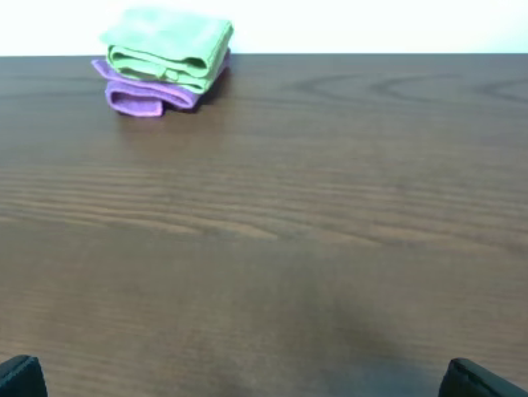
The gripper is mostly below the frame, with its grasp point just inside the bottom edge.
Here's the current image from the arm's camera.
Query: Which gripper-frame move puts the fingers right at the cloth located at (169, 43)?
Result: left 2.9 in; up 1.9 in; forward 16.7 in
